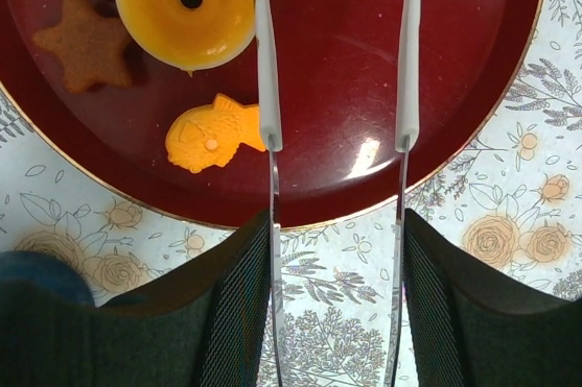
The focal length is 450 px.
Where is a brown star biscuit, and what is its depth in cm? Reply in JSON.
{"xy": [87, 40], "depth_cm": 22.7}
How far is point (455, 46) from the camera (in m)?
0.268
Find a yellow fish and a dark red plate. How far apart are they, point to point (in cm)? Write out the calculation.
Yellow fish: pixel (215, 126), depth ≈ 24.5 cm
Dark red plate: pixel (105, 125), depth ≈ 25.5 cm
Gap across the image ≈ 6.6 cm
Depth gap = 25.5 - 24.5 = 1.0 cm
Straight-line distance = sqrt(gap across the image^2 + depth gap^2) = sqrt(6.6^2 + 1.0^2) = 6.7 cm
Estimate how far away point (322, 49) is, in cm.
26.0
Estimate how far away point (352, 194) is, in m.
0.270
